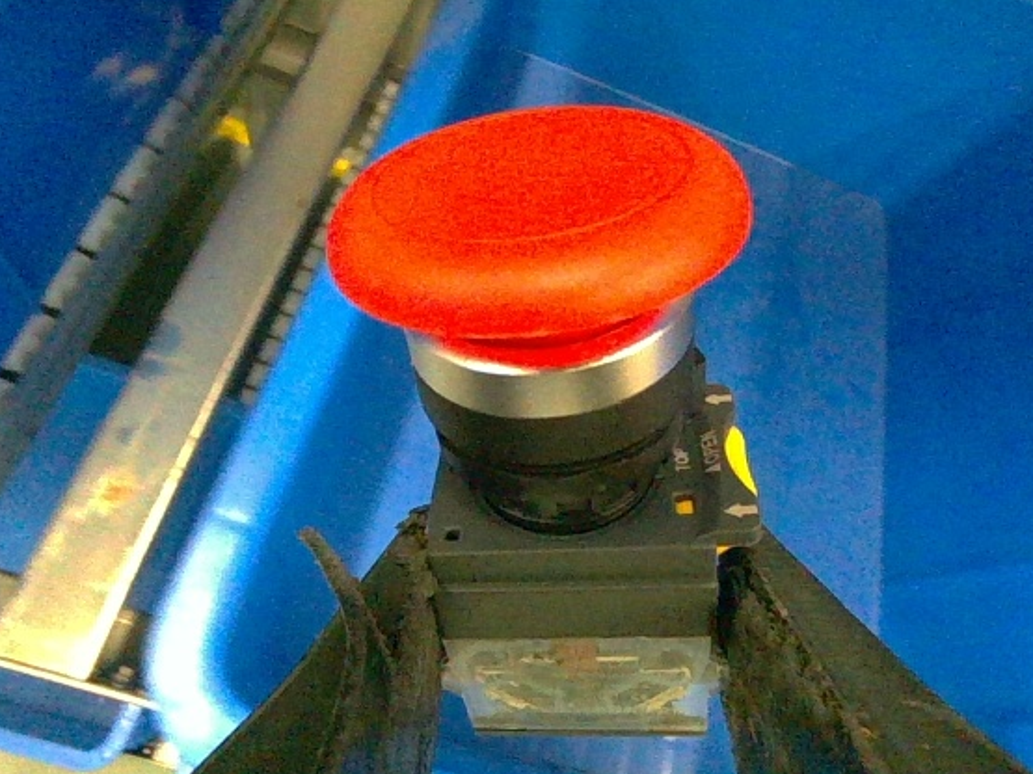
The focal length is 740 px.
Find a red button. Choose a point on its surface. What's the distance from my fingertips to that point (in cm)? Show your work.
Where the fingertips would meet: at (580, 531), depth ≈ 10.0 cm
Red button: at (518, 235), depth ≈ 6.4 cm
Forward = object depth - fingertip depth = 6.4 - 10.0 = -3.6 cm
Right of the fingertips ≈ -0.8 cm
Down from the fingertips ≈ -3.4 cm
Straight-line distance = √(forward² + right² + down²) = √((-3.6)² + (-0.8)² + (-3.4)²) = 5.0 cm
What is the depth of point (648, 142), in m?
0.073
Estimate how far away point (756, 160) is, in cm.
50.0
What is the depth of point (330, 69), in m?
0.444
